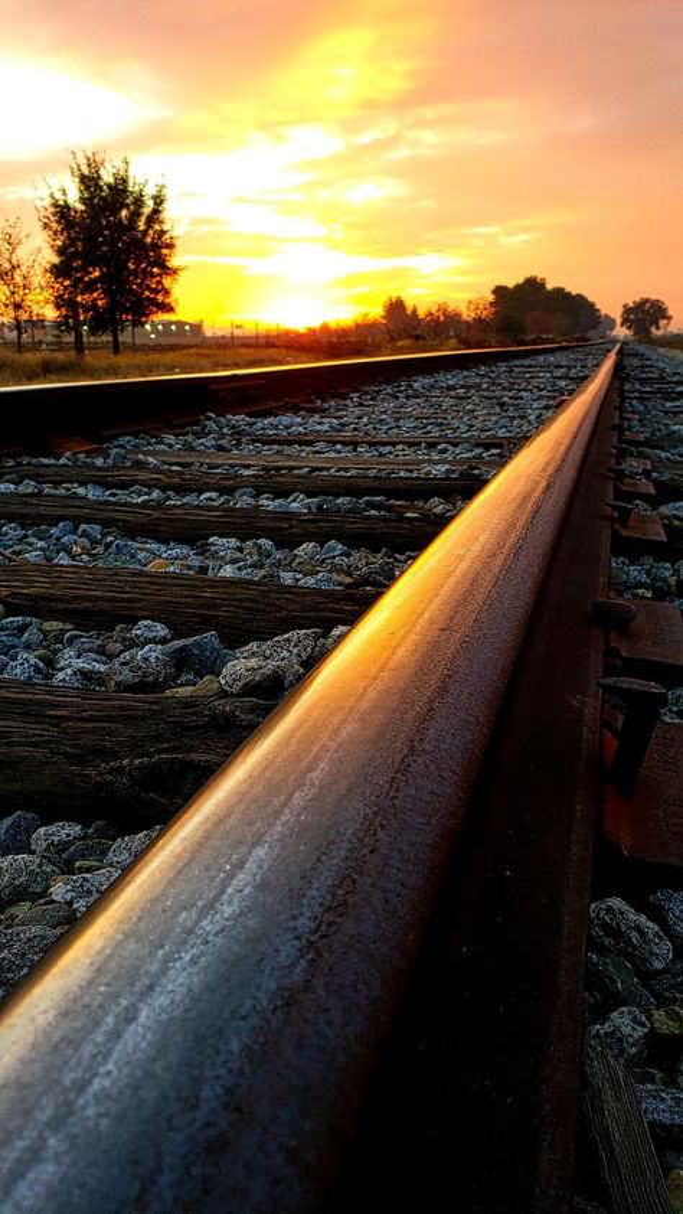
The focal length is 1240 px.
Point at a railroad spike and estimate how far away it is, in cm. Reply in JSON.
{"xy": [633, 727], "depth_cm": 82.0}
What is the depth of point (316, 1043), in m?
0.795
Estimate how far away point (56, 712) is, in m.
0.850
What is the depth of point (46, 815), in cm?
84.1
